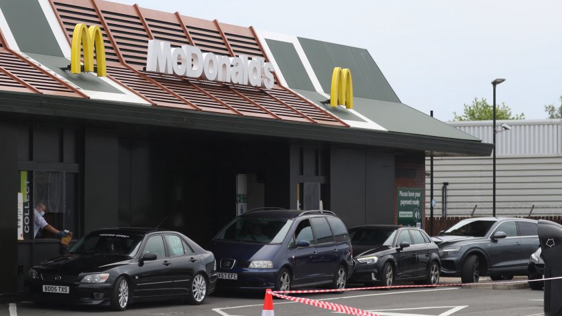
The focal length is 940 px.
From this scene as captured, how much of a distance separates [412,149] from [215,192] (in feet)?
18.6

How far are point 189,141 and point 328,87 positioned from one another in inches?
224

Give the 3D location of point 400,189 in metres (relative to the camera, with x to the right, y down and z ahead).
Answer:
(3.64, 0.96, 28.74)

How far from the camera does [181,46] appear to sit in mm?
22584

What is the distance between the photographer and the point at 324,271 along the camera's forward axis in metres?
19.8

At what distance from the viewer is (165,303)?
17.4 meters

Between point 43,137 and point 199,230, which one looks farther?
point 199,230

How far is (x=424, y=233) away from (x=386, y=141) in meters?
3.17

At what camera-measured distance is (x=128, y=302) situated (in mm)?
15901

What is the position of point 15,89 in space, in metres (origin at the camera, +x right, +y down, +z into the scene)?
(-4.72, -1.22, 16.72)

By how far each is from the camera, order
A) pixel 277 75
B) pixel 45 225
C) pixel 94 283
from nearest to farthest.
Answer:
pixel 94 283, pixel 45 225, pixel 277 75

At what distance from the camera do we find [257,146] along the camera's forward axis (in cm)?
2474

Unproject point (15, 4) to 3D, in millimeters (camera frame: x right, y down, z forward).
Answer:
(-5861, -3390, 20712)

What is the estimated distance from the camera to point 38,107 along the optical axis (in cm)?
1681

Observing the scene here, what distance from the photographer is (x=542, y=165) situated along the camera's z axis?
4781 centimetres

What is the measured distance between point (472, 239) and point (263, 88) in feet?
21.9

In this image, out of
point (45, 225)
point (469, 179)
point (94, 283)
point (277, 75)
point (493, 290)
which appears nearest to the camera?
point (94, 283)

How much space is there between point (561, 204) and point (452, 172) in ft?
19.5

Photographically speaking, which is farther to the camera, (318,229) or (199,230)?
(199,230)

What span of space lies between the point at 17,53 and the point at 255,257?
659 cm

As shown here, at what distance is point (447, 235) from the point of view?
83.5ft

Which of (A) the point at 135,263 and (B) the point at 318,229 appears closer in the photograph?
(A) the point at 135,263

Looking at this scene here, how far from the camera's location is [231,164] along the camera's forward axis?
2510 centimetres
